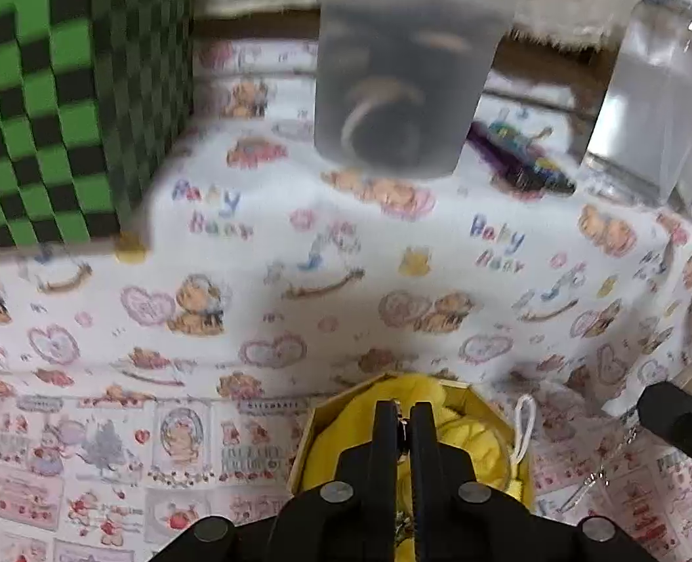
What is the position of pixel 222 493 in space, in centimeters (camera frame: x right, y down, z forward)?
(-7.2, 11.5, 19.4)

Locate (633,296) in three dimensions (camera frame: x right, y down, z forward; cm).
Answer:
(20.1, 0.8, 23.1)

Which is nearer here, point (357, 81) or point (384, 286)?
point (357, 81)

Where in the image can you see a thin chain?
(596, 478)

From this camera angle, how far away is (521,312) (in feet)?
0.699

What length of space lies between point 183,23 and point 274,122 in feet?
0.270

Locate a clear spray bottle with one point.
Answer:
(656, 81)

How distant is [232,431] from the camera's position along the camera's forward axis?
223 mm

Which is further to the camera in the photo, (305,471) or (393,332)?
(393,332)

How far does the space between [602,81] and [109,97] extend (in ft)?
1.125

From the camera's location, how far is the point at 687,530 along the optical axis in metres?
0.172

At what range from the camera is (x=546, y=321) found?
22.1cm

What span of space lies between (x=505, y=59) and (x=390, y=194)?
176mm

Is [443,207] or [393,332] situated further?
[393,332]

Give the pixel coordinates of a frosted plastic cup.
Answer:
(400, 75)

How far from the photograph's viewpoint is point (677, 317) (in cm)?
25.8

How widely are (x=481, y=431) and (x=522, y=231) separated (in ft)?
0.372

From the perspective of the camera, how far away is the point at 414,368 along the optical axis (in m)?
0.248

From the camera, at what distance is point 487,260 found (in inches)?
7.32

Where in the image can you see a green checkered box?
[26,106]

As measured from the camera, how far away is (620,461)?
0.723 ft
